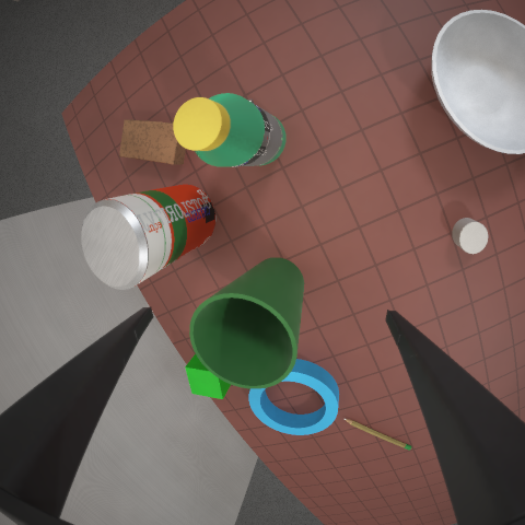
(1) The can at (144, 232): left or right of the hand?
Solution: left
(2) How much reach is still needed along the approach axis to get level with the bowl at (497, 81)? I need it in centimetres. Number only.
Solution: 14.0
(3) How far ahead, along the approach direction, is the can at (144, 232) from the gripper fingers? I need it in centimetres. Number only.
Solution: 6.4
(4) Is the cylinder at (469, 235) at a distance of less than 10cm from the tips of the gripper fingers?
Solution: No.
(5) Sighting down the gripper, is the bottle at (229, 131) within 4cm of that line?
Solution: No.
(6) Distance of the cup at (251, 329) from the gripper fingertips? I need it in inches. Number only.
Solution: 5.6
